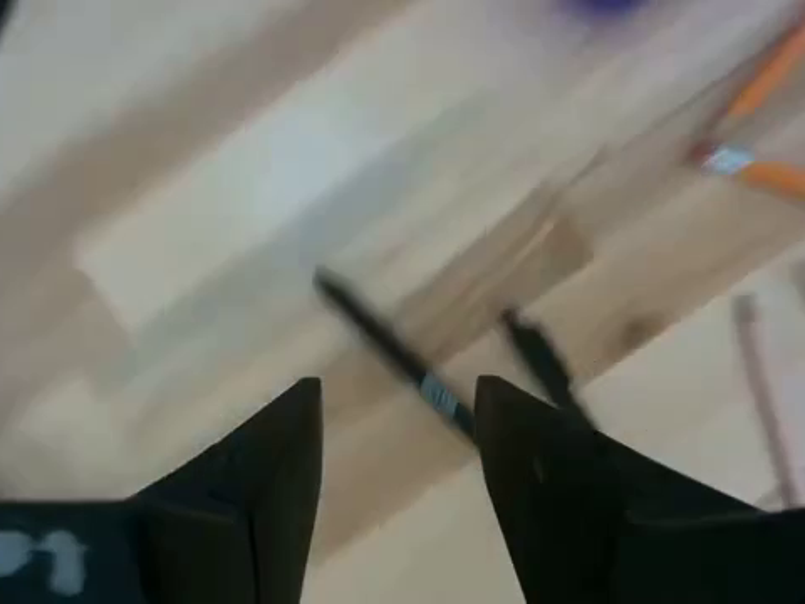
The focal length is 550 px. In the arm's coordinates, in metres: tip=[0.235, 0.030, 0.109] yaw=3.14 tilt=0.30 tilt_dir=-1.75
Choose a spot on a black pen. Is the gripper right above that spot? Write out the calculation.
Black pen: at (394, 356)
Spot straight below the gripper: (366, 337)
Error right in the picture: about 0.012 m
Error up in the picture: about -0.008 m
Picture right, in the arm's axes = (cos(yaw), sin(yaw)) = (cos(3.14), sin(3.14)) = (-1.000, 0.002)
Picture up, in the arm's axes = (-sin(yaw), cos(yaw)) = (-0.002, -1.000)
Move = error right * picture right + error up * picture up = 0.012 * (-1.000, 0.002) + (-0.008) * (-0.002, -1.000) = (-0.012, 0.008) m
New position = tip + move = (0.235, 0.030) + (-0.012, 0.008) = (0.223, 0.038) m
Distance to move = sqrt((-0.012)^2 + 0.008^2) = 0.014 m
Lined up (within 0.02 m)? 0.014 < 0.02, so yes
